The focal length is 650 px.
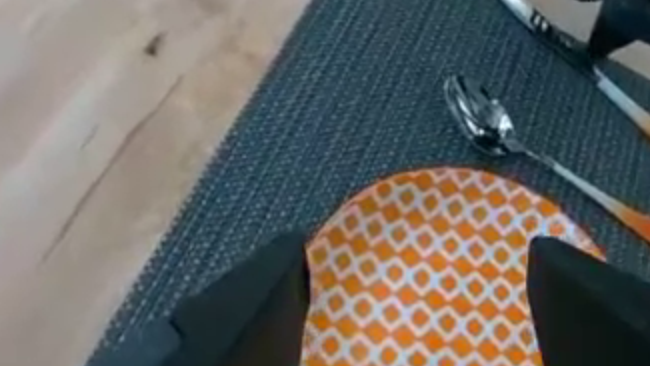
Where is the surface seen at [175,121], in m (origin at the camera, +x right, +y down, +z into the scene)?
(-0.088, -0.037, 0.385)

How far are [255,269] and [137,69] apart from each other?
0.328 meters

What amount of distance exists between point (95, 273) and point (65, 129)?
85 mm

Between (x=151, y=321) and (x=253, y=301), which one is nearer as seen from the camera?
(x=253, y=301)

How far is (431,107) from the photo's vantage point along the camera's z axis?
0.431m

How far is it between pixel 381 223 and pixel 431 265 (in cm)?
3.8

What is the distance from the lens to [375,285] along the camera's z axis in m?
0.361

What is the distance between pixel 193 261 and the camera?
0.356 m

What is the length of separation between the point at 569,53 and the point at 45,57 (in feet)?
1.186

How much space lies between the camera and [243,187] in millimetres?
378

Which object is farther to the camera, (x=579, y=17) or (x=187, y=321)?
(x=579, y=17)

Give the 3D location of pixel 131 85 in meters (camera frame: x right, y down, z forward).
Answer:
(-0.115, -0.058, 0.388)

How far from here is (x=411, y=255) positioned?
1.225 feet

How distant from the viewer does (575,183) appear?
0.430 metres

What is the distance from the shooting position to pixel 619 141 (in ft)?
1.500

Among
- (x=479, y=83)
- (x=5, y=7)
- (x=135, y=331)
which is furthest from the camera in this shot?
(x=479, y=83)

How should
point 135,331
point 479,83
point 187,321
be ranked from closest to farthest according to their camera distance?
point 187,321, point 135,331, point 479,83

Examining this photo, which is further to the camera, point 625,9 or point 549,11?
point 549,11

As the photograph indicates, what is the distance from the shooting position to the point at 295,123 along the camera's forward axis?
15.82 inches

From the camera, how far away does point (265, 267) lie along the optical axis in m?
0.094

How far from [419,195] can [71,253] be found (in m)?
0.193

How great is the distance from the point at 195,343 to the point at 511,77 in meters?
0.425

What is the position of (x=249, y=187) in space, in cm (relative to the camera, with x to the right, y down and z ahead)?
(-4.4, 0.2, 37.9)
